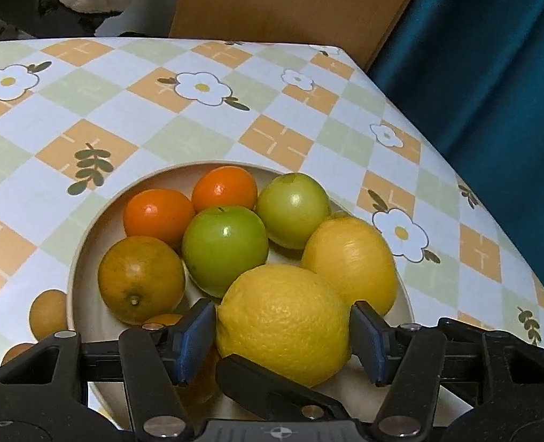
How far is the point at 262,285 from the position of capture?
0.498 ft

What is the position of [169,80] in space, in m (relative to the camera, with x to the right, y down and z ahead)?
(-0.095, -0.129, 0.344)

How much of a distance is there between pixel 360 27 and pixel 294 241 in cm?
44.4

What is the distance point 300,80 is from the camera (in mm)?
427

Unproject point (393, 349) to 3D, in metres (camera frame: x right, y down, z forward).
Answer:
(0.034, 0.037, 0.106)

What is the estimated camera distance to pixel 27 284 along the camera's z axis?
186 millimetres

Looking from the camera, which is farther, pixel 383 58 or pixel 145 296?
pixel 383 58

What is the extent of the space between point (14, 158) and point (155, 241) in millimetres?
138

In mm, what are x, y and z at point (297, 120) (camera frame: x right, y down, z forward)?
(24, -96, 373)

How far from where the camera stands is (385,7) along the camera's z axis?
0.510 m

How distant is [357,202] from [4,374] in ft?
0.962

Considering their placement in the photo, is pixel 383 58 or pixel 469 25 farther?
pixel 383 58

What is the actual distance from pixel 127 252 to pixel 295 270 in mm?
77

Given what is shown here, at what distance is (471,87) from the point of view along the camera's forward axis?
497 mm

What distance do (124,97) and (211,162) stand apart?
12.2 cm

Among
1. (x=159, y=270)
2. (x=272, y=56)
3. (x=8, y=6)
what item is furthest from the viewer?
(x=8, y=6)

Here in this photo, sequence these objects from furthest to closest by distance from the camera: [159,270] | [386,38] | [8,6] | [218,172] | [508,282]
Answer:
[8,6] > [386,38] > [508,282] > [218,172] > [159,270]

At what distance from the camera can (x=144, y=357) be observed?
0.087 m

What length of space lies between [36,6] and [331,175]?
33.92 inches

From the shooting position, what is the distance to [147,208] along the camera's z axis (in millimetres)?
205

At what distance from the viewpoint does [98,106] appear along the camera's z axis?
290 millimetres

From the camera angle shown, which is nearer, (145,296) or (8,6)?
(145,296)

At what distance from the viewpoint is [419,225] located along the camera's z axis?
339 mm
